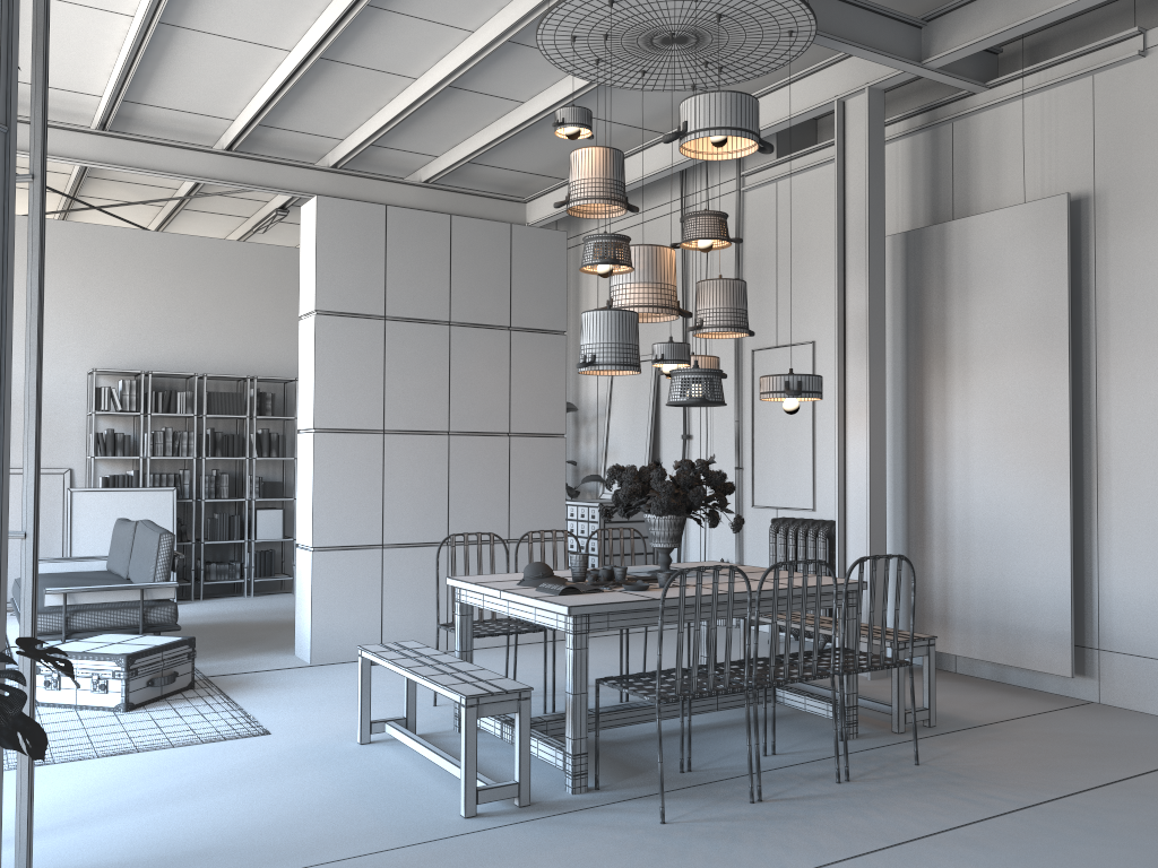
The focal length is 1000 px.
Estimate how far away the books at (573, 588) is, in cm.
465.6
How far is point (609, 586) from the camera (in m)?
4.922
